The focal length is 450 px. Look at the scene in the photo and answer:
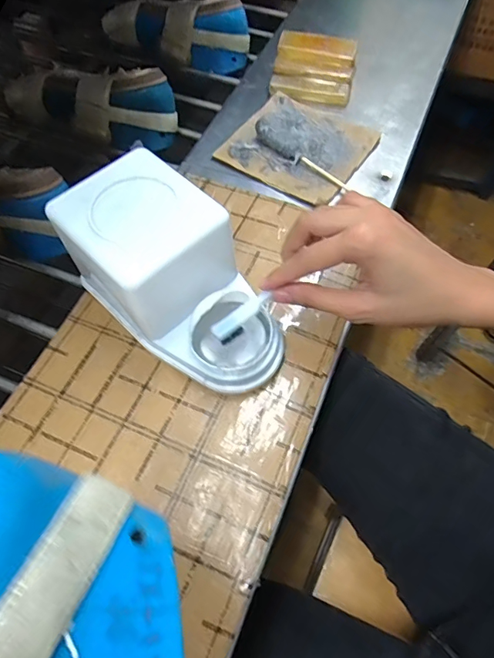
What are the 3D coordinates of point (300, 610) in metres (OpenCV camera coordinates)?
(0.055, 0.284, 0.455)

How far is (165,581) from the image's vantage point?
0.527 ft

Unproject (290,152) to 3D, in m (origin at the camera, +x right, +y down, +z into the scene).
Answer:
(0.049, -0.196, 0.494)

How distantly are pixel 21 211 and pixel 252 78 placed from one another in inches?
13.26

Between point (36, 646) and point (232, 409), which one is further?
point (232, 409)

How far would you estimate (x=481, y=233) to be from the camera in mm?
1449

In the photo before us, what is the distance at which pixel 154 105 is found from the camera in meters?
0.56

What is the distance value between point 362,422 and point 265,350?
137 mm

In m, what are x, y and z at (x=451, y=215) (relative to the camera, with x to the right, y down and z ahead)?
(0.695, -0.385, 1.495)

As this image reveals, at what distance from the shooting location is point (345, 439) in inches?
16.33

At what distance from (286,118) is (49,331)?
362mm

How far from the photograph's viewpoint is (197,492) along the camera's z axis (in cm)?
33.0

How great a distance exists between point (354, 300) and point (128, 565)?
0.704ft

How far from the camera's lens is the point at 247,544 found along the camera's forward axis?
0.31 meters

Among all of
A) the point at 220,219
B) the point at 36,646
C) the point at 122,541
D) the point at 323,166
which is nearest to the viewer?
the point at 36,646

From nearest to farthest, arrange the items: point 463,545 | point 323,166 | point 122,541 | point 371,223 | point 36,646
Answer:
1. point 36,646
2. point 122,541
3. point 371,223
4. point 463,545
5. point 323,166

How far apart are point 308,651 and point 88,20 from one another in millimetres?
1013

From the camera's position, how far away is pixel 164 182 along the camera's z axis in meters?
0.34

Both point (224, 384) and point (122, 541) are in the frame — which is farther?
point (224, 384)

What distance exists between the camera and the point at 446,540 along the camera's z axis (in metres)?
0.37

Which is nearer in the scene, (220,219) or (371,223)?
(371,223)

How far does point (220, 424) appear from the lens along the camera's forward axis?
0.35 meters

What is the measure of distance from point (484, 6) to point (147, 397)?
125.6 centimetres
